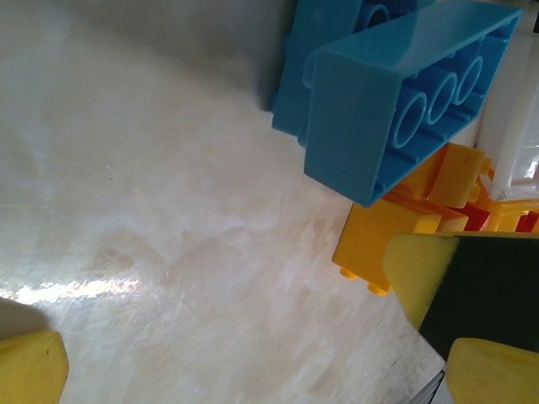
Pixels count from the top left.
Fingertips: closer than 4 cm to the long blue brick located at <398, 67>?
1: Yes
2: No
2

